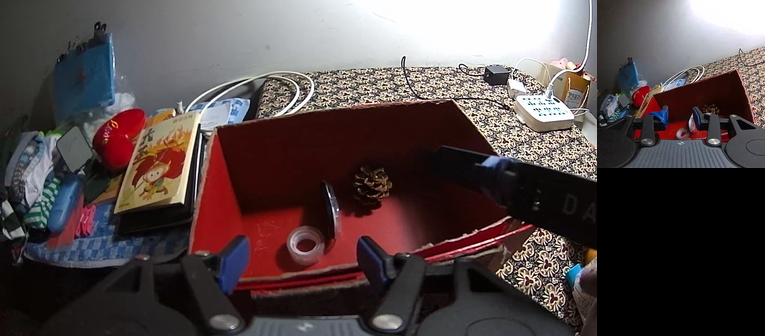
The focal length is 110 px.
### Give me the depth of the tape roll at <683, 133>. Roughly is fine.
Approximately 34 cm.

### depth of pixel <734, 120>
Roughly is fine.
Approximately 8 cm.

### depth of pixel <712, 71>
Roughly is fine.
Approximately 57 cm.

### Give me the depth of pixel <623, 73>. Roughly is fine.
Approximately 84 cm.

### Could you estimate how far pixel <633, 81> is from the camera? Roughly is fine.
Approximately 79 cm.

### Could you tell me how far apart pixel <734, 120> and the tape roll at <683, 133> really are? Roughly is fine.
Approximately 29 cm.

